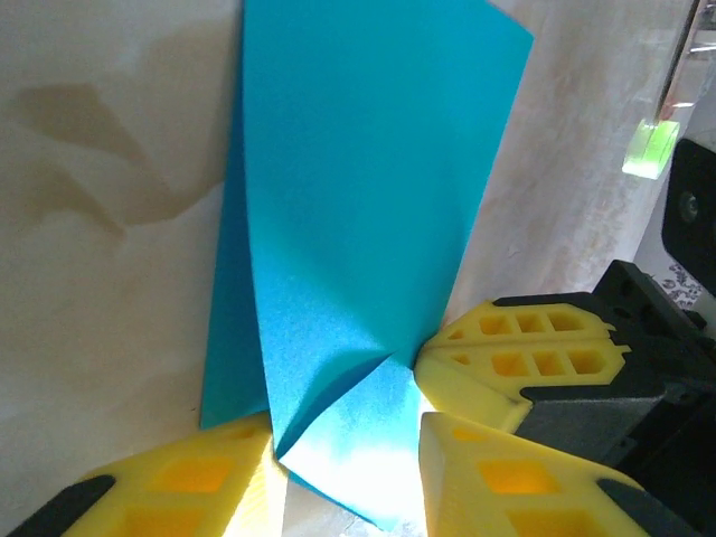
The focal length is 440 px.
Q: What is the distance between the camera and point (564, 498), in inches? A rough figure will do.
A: 2in
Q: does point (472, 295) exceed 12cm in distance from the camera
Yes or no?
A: Yes
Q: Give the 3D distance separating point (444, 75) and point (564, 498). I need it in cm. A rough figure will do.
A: 9cm
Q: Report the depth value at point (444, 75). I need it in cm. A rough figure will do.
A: 11cm
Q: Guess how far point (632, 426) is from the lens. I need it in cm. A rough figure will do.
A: 13cm
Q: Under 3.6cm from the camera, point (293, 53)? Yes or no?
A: No
